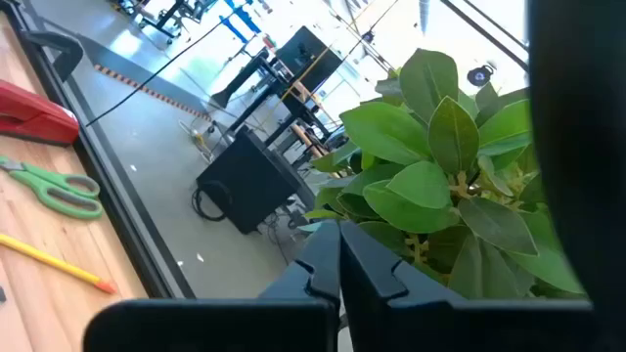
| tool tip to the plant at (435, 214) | 0.054m. |
